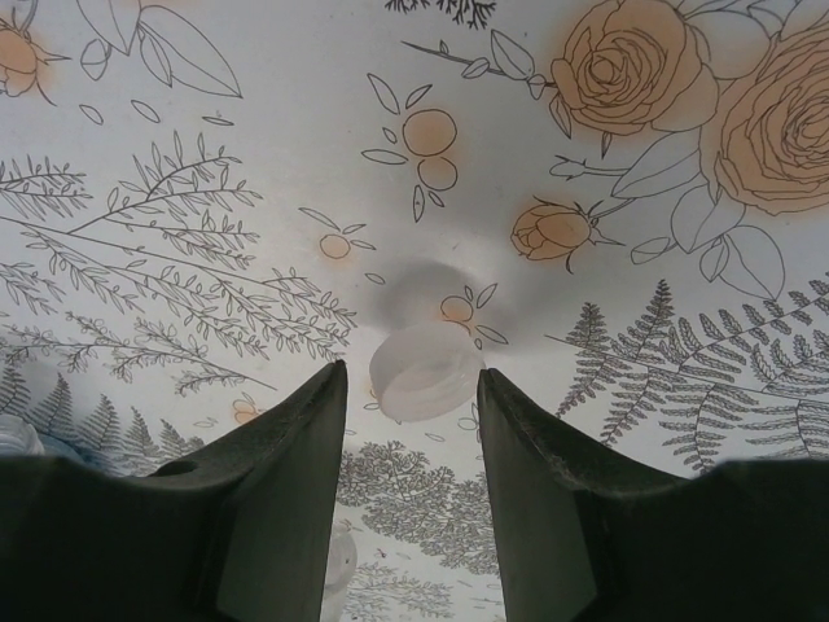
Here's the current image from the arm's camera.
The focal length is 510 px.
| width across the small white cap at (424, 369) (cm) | 3.4 |
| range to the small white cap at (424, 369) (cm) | 14.7 |
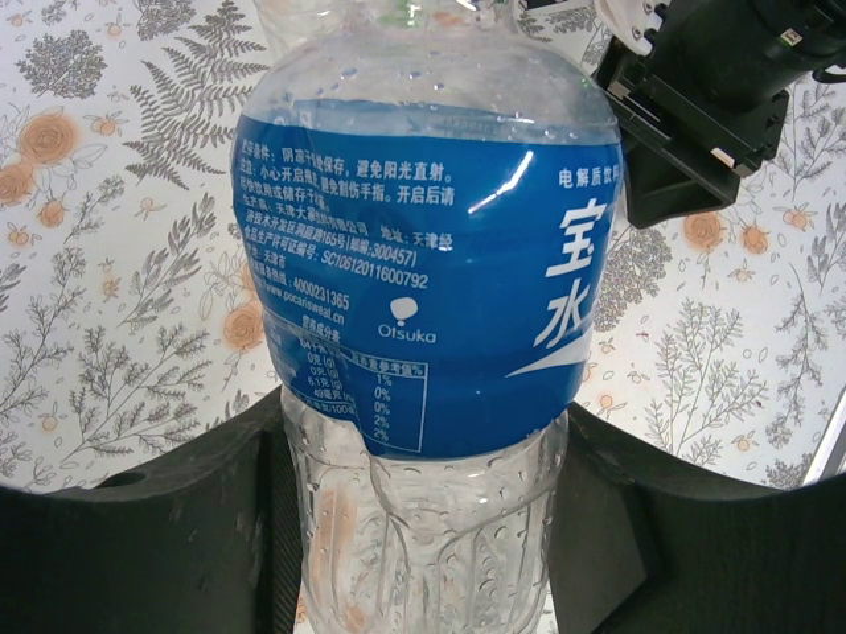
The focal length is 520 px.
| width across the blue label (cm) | 5.0 |
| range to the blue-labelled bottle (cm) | 5.8 |
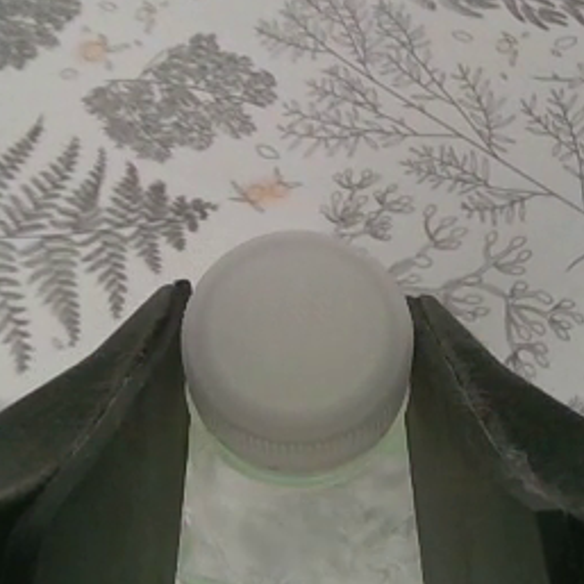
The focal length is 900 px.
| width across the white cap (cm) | 3.1 |
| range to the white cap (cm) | 11.9 |
